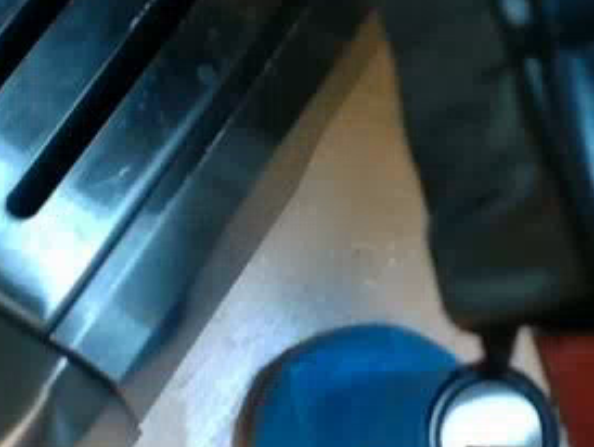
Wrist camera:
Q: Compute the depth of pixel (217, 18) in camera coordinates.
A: The distance between the lens and pixel (217, 18) is 22 centimeters.
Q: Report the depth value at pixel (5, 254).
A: Relative to the camera, pixel (5, 254) sits at a depth of 21 centimeters.
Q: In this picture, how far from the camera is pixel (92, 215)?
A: The camera sees pixel (92, 215) at a depth of 21 centimeters.
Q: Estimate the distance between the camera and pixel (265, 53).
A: The depth of pixel (265, 53) is 22 centimeters.
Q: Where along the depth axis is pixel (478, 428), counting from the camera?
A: Pixel (478, 428) appears at a camera distance of 21 centimeters.
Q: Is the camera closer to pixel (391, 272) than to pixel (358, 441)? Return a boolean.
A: False
